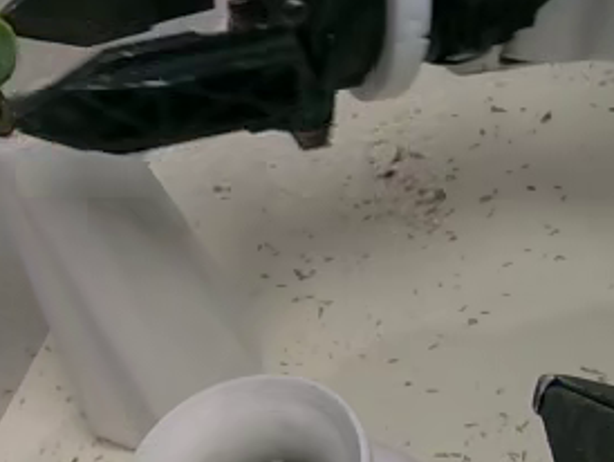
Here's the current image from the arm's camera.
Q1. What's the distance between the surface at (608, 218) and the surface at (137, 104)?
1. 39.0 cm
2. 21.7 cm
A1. 2

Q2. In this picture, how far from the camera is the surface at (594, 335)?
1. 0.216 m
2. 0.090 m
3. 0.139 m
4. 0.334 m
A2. 4

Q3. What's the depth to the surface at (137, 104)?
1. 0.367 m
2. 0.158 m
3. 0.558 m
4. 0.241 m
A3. 4

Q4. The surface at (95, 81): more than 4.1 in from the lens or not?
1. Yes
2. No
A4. 1

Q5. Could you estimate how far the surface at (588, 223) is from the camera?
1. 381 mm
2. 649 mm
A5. 1

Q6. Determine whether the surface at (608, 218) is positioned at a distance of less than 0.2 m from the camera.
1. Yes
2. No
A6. 2

